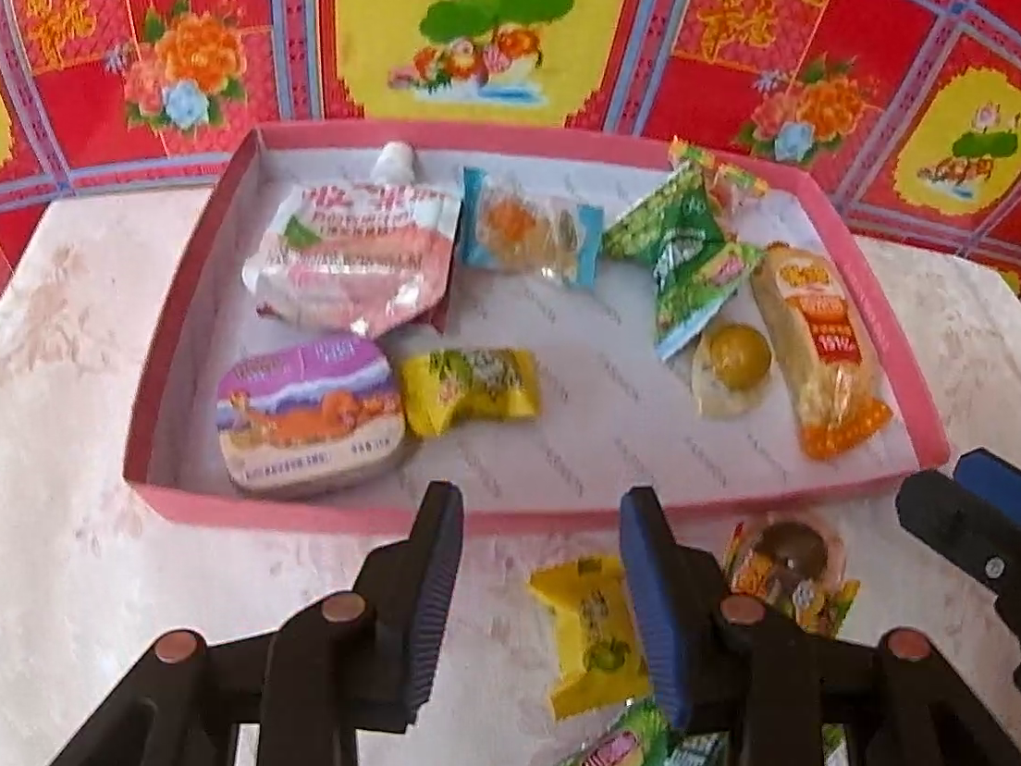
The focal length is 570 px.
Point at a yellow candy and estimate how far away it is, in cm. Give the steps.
Pixel: (473, 389)
Endpoints: (463, 350), (476, 421)
Apparent size = √((476 − 463)² + (421 − 350)²) = 72 px
Physical size ≈ 2.3 cm
Depth = focal length × physical size ÷ apparent size = 570 × 2.3 ÷ 72 = 18.2 cm
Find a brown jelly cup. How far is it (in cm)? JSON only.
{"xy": [792, 556], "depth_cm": 15.8}
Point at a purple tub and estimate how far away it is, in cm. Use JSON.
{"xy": [311, 413], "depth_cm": 15.8}
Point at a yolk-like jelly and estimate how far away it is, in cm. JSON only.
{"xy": [731, 371], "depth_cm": 20.0}
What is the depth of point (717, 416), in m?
0.202
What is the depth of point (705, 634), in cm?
7.2
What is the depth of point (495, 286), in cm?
22.1
